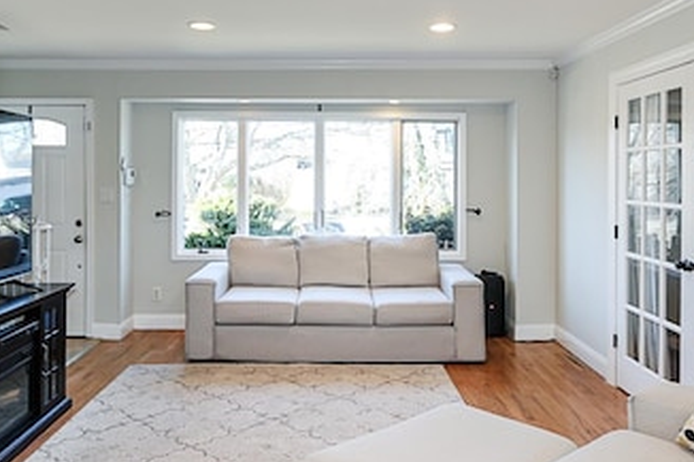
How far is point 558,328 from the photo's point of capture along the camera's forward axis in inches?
206

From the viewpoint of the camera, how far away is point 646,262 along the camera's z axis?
3.78 metres

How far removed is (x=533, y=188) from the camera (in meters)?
5.21

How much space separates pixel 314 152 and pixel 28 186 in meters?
2.70

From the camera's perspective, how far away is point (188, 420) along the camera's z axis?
3516mm

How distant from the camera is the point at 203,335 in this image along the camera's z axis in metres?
4.60

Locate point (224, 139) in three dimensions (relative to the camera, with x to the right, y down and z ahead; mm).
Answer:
(-1105, -829, 5772)

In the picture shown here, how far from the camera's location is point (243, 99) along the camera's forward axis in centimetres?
528

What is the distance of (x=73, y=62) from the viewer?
17.1 ft

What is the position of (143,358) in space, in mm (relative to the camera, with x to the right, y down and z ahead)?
(-1507, 948, 4755)

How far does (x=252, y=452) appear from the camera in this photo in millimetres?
3096

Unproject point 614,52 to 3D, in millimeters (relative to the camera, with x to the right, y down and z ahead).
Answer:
(1739, -1162, 4105)

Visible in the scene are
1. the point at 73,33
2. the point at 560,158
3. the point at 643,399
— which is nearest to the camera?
the point at 643,399

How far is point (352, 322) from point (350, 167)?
66.3 inches

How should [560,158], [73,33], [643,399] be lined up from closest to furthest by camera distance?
[643,399] < [73,33] < [560,158]

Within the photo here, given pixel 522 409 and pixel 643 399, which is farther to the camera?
pixel 522 409

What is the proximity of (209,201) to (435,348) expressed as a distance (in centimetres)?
249

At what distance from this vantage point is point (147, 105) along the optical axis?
5.65 metres

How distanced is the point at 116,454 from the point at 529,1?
3169mm

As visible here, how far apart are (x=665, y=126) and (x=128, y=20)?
3.25m

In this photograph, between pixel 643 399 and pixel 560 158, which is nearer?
pixel 643 399

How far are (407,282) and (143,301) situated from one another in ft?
7.79
